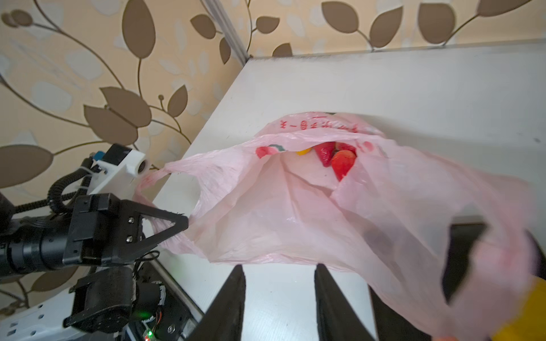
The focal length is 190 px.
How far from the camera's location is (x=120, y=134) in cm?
55.8

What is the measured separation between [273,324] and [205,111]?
2.274 feet

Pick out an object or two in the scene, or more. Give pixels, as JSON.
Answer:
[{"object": "bag handle", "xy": [487, 236]}, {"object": "yellow fruit", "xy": [303, 152]}]

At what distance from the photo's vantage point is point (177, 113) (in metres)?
0.68

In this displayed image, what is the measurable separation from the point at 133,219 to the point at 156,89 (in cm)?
51.8

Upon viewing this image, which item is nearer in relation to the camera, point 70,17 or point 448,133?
point 448,133

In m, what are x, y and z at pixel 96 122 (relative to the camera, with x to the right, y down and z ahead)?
(-0.489, -0.110, 0.511)

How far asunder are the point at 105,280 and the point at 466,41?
86.3 centimetres

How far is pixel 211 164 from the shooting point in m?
0.30

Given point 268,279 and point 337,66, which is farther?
point 337,66

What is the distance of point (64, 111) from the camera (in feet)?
1.51

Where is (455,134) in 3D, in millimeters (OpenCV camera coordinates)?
(320, -54, 347)

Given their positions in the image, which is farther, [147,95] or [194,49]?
[194,49]

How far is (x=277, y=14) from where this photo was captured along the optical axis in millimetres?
606

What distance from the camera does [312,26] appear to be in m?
0.58

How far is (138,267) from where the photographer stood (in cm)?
47.3

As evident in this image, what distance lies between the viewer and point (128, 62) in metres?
0.54

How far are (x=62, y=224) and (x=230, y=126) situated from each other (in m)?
0.46
